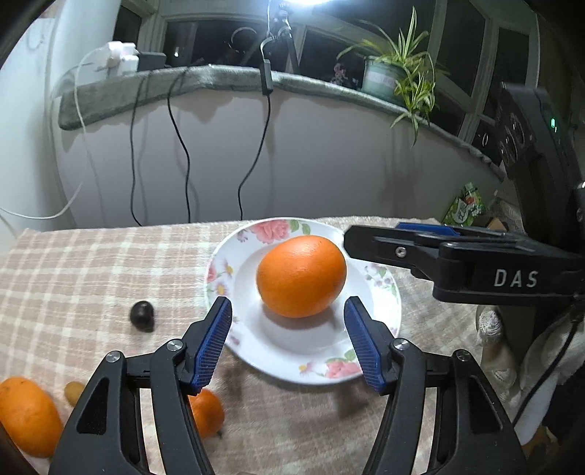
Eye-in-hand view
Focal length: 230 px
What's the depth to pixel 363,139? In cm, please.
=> Roughly 44.0 centimetres
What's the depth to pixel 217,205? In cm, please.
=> Roughly 46.3 centimetres
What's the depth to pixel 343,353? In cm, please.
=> Roughly 15.7 centimetres
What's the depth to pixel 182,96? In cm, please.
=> Roughly 29.1 centimetres
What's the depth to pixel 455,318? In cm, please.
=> Roughly 22.1 centimetres
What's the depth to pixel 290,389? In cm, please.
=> Roughly 14.6 centimetres
